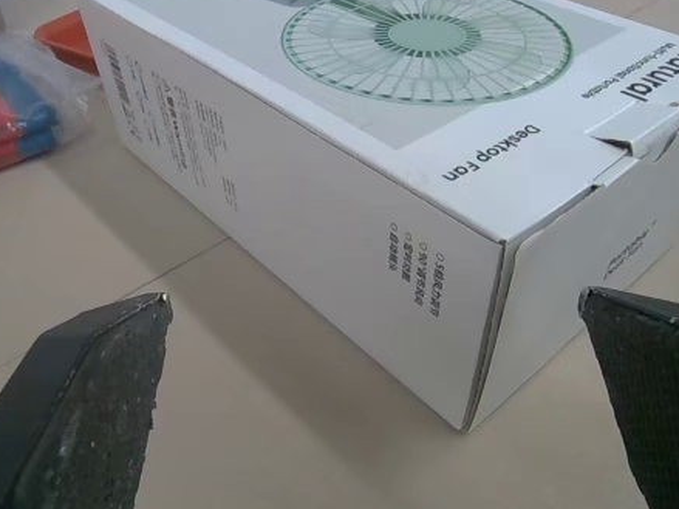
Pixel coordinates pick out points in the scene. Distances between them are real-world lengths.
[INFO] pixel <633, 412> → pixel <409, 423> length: 12.4 cm
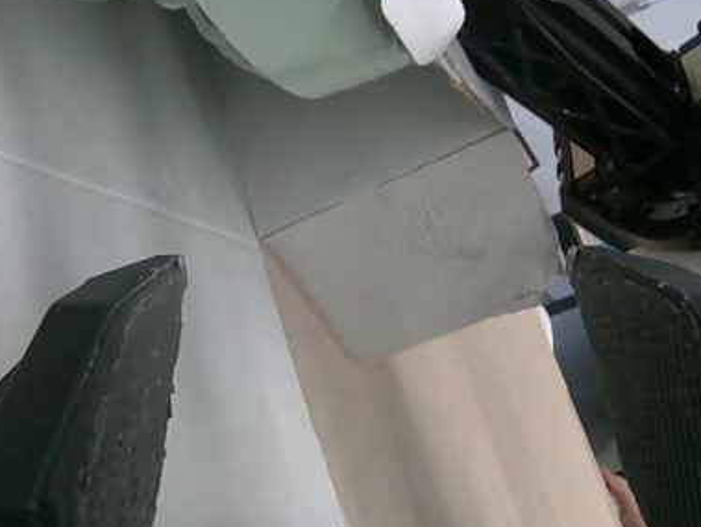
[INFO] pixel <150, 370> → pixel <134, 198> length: 8.9 cm
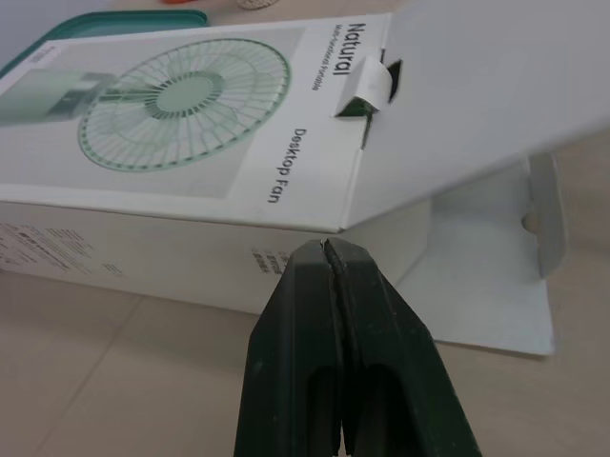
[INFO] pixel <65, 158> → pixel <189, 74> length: 6.8 cm
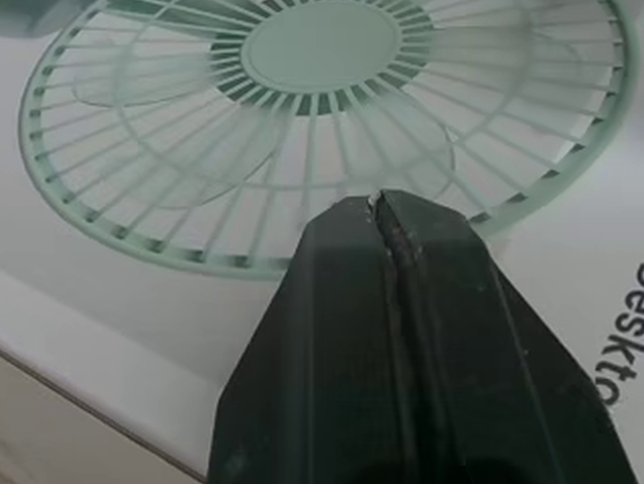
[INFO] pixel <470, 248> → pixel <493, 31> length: 6.4 cm
